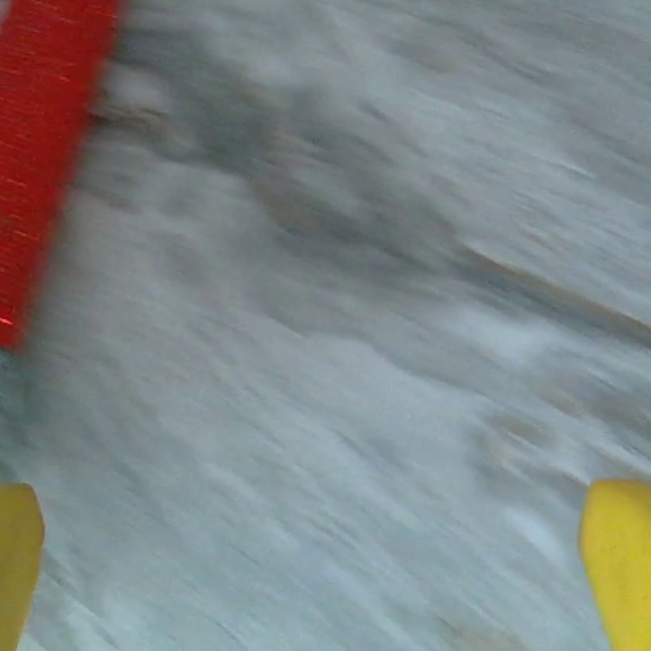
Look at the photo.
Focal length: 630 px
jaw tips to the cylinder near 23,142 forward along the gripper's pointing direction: 5.6 inches
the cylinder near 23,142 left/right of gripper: left
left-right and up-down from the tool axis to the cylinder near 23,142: 3.8 inches to the left, then 1.0 inches up
